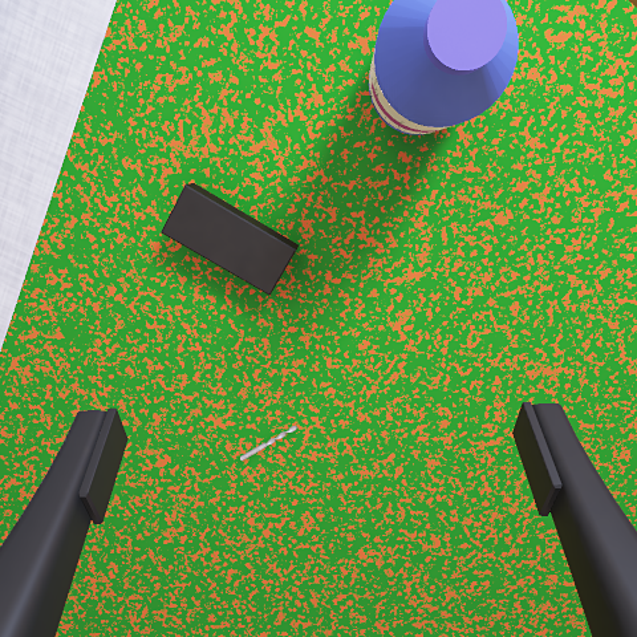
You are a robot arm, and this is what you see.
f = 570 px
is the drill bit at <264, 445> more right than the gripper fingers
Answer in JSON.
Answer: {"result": false}
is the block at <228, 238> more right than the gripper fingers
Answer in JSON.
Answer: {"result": false}
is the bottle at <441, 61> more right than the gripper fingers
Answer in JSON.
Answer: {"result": true}
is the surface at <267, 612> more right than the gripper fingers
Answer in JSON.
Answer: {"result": false}
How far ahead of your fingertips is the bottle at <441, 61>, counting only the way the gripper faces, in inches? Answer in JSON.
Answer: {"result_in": 5.9}
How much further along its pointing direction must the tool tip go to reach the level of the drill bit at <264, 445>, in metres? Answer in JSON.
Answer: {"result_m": 0.190}
